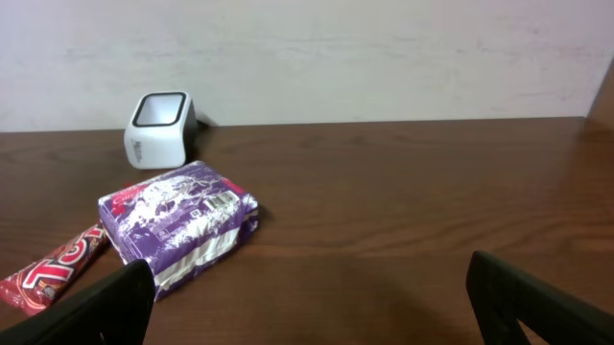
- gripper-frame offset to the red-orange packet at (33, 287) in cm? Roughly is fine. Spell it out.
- Twenty-four centimetres to the left / thirteen centimetres down / thirteen centimetres forward.
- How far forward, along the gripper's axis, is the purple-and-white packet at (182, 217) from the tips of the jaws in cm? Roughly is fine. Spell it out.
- Seventeen centimetres.
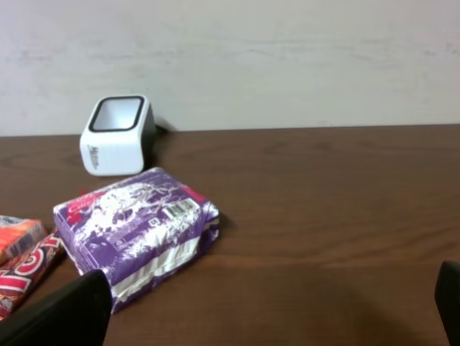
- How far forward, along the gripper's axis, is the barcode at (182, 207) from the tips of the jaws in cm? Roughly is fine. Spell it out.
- Twenty centimetres.
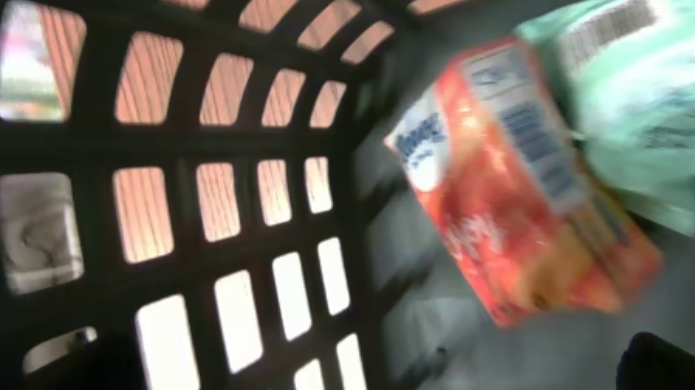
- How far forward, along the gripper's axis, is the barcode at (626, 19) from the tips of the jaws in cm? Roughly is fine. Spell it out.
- Six centimetres.
